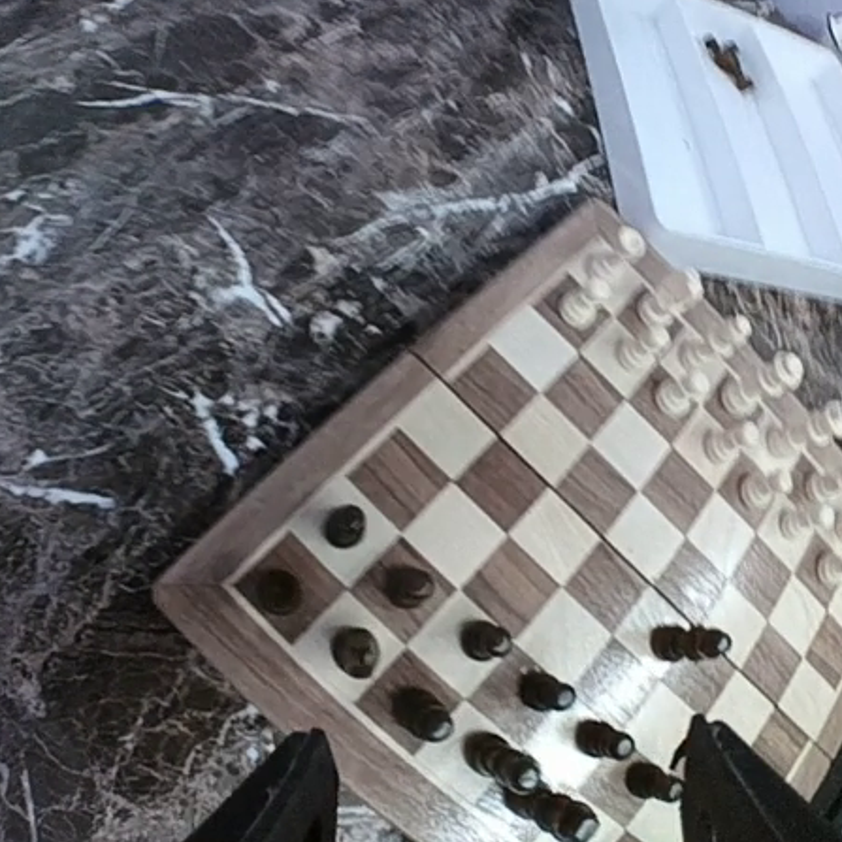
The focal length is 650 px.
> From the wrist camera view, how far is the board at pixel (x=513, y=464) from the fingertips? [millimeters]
~177 mm
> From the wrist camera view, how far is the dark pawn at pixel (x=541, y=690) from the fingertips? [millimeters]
~151 mm
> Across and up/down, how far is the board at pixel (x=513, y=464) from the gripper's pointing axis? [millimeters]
4 mm right / 38 mm down
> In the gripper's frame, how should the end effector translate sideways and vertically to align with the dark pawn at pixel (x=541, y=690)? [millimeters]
15 mm right / 103 mm down
